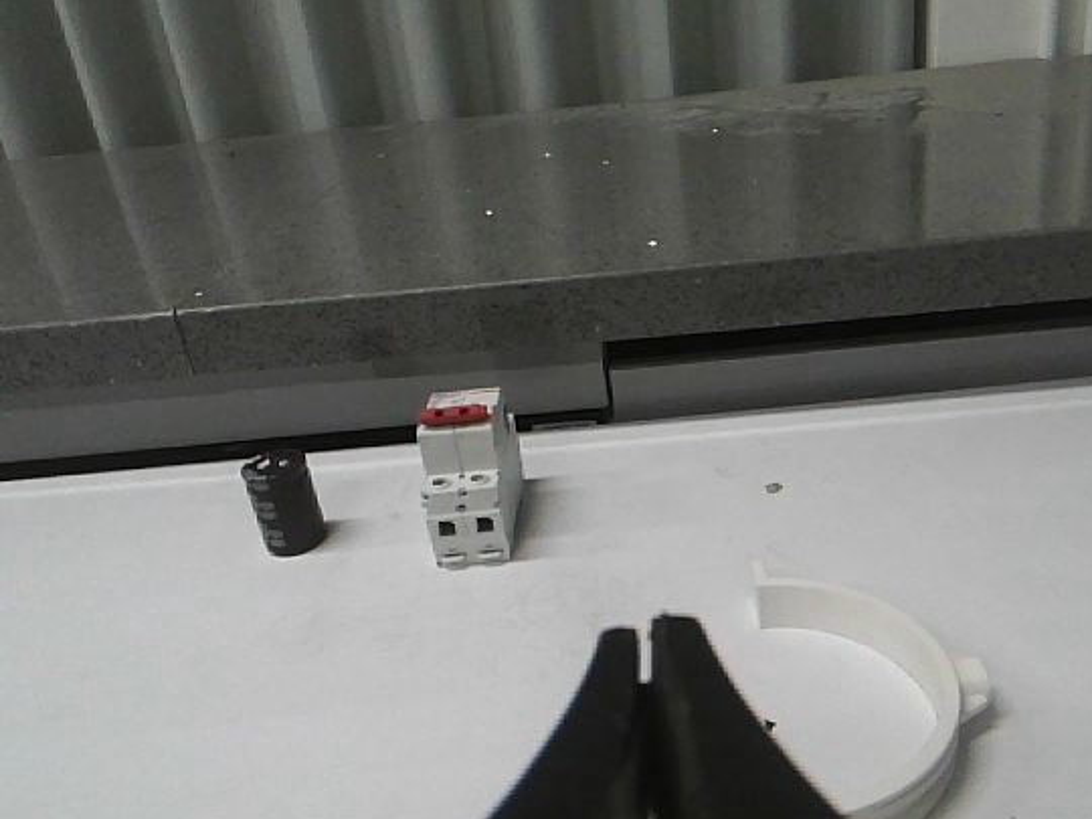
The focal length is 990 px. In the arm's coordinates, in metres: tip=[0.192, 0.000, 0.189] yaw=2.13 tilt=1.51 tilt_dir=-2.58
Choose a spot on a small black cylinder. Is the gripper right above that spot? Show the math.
Small black cylinder: at (280, 490)
Where the gripper would land: below the picture
Gap right in the picture ≈ -0.190 m
Gap up in the picture ≈ 0.330 m
Picture right, in the arm's axes = (cos(yaw), sin(yaw)) = (cos(2.13), sin(2.13)) = (-0.531, 0.848)
Picture up, in the arm's axes = (-sin(yaw), cos(yaw)) = (-0.848, -0.531)
Move = gap right × picture right + gap up × picture up = -0.190 × (-0.531, 0.848) + 0.330 × (-0.848, -0.531) = (-0.179, -0.336) m
Target = tip + move = (0.192, 0.000) + (-0.179, -0.336) = (0.013, -0.336) m
Distance to move = √((-0.179)² + (-0.336)²) = 0.381 m
Lined up (within 0.02 m)? 0.381 ≥ 0.02, so no
